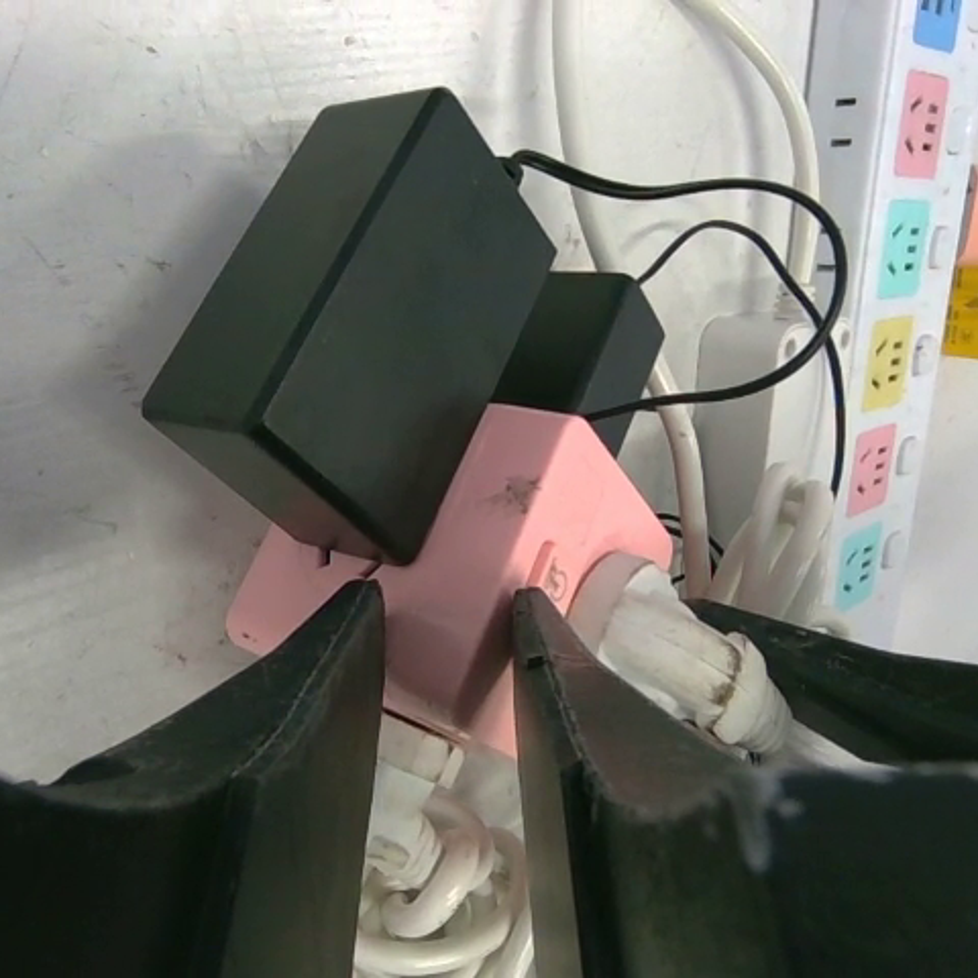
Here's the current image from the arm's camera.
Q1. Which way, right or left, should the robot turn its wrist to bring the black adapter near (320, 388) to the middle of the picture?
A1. left

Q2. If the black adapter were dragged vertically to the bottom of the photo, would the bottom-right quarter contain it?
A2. no

